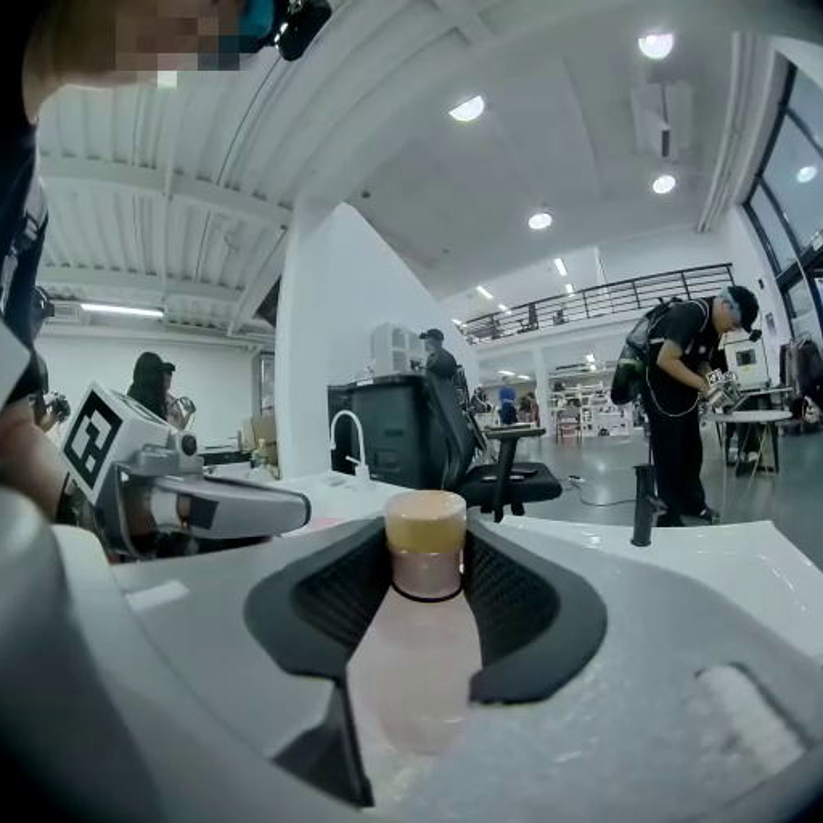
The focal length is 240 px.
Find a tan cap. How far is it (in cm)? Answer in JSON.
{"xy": [423, 524], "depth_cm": 8.4}
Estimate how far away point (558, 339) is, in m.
4.947
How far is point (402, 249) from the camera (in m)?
5.399
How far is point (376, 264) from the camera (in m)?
2.833
